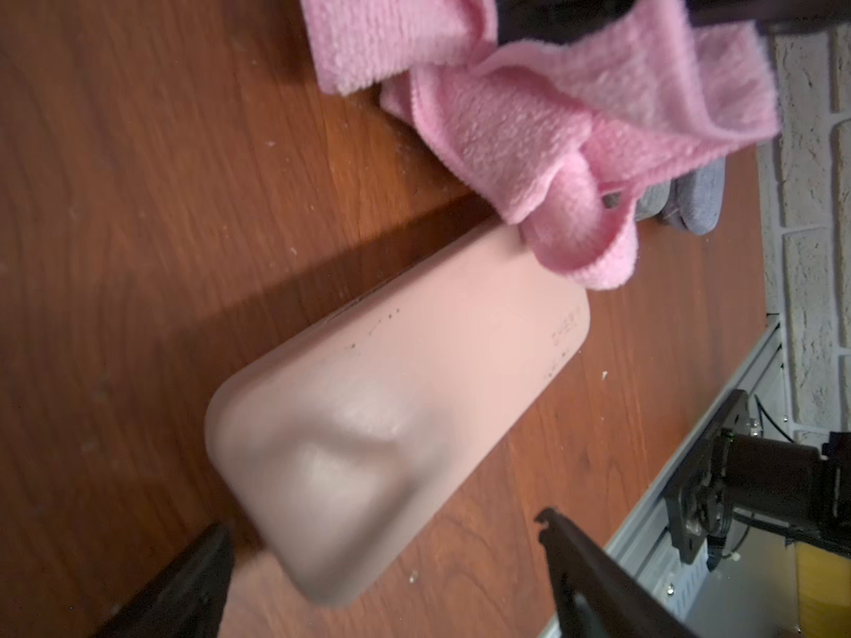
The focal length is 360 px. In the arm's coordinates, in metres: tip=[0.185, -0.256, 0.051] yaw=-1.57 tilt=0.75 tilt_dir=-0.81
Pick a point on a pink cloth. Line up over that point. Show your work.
Pink cloth: at (553, 125)
Where the gripper would land: (365, 499)
Error right in the image ~ 0.036 m
Error up in the image ~ 0.100 m
Image right, in the arm's axes = (cos(yaw), sin(yaw)) = (cos(-1.57), sin(-1.57)) = (0.001, -1.000)
Image up, in the arm's axes = (-sin(yaw), cos(yaw)) = (1.000, 0.001)
Move = error right * image right + error up * image up = 0.036 * (0.001, -1.000) + 0.100 * (1.000, 0.001) = (0.100, -0.036) m
New position = tip + move = (0.185, -0.256) + (0.100, -0.036) = (0.285, -0.292) m
Length of the move = sqrt(0.100**2 + (-0.036)**2) = 0.106 m
Lined up to begin with (within 0.02 m)? 0.106 >= 0.02, so no
